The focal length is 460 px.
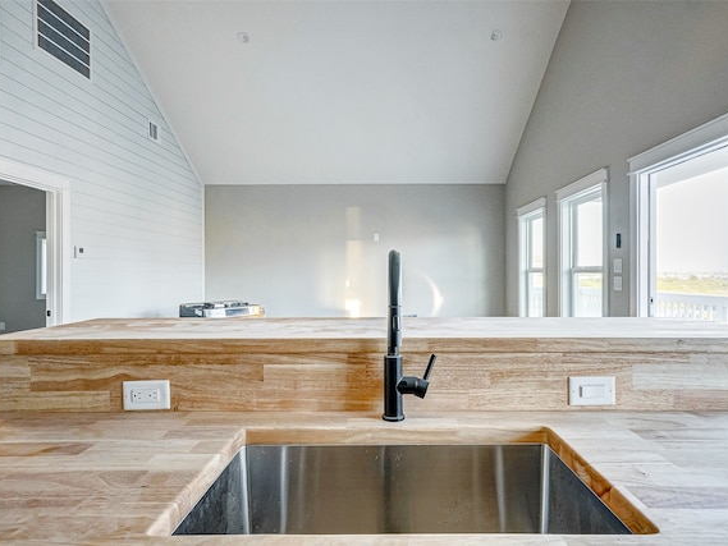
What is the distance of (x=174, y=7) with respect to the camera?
4485 mm

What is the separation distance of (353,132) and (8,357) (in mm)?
5299

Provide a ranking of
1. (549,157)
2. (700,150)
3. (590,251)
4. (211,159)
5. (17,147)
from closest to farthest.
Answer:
1. (700,150)
2. (17,147)
3. (590,251)
4. (549,157)
5. (211,159)

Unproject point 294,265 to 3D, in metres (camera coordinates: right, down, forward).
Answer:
(-1.02, -0.11, 6.92)

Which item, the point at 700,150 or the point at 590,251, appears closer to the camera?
the point at 700,150

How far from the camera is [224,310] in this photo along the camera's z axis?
5208 millimetres

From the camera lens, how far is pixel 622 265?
11.4 feet

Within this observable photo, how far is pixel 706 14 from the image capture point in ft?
8.36

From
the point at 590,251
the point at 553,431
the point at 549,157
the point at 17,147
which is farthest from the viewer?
the point at 549,157

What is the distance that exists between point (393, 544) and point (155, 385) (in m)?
0.69

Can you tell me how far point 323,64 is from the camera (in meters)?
4.98

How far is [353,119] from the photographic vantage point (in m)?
5.69

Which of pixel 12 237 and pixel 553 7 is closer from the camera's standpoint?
pixel 553 7

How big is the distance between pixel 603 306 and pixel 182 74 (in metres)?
4.87

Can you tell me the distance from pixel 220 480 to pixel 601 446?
2.23ft

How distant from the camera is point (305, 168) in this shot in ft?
21.6

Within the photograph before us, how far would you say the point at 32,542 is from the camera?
0.56 m

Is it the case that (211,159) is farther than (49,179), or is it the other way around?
(211,159)

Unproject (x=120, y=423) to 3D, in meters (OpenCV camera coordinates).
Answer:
(-0.50, 0.31, 0.96)

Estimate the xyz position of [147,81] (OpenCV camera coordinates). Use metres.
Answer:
(-2.40, -2.14, 5.22)

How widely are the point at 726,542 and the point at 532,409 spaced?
1.58 ft

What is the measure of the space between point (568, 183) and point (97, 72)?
4.55 m

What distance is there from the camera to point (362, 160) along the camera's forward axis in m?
6.43
